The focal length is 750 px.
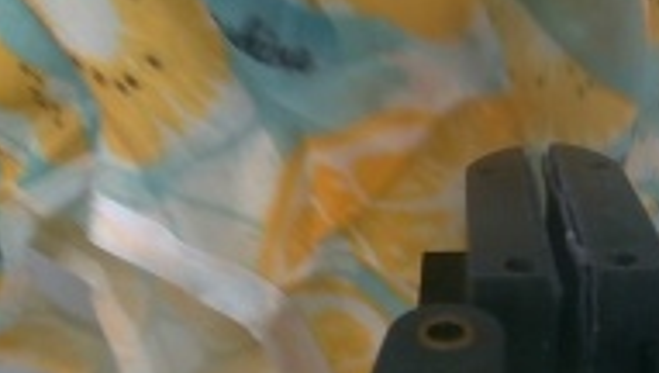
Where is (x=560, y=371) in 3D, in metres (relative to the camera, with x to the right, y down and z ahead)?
(0.026, 0.021, 0.081)

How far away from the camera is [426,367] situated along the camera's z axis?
6.5 cm

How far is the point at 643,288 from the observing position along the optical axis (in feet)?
0.242

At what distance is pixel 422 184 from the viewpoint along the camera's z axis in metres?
0.119

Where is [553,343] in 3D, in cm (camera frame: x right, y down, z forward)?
(2.4, 1.7, 7.8)

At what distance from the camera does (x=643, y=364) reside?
2.91 inches

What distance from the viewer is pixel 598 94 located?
10.3cm

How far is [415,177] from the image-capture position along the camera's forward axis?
11.8 cm

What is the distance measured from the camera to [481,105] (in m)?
0.107

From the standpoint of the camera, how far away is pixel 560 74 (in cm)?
10.0

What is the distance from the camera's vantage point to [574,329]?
77 mm
